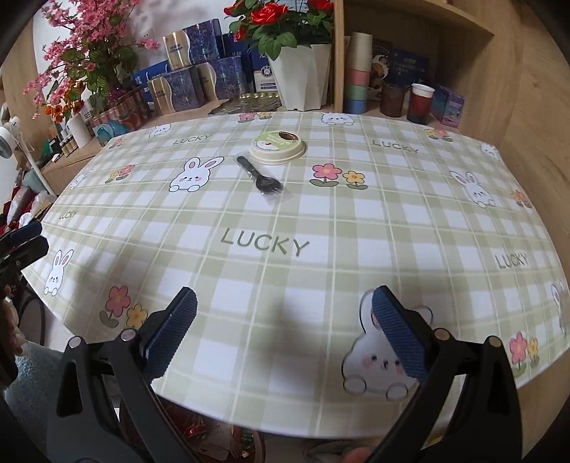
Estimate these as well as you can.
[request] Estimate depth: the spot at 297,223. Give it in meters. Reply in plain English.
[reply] The camera is separated from the spot at 297,223 by 0.242 meters.
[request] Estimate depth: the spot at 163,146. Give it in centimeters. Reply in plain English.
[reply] In this image, the depth of the spot at 163,146 is roughly 41.6 centimeters.
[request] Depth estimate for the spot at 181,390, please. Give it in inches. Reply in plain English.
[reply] The spot at 181,390 has a depth from the camera of 5.2 inches.
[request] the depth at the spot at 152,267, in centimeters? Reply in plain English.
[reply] From the lens, the spot at 152,267 is about 21.4 centimeters away.
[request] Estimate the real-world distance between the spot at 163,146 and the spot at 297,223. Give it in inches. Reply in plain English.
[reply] Measured in 3D, the distance from the spot at 163,146 to the spot at 297,223 is 15.0 inches.
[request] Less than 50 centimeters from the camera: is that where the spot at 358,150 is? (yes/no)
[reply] yes
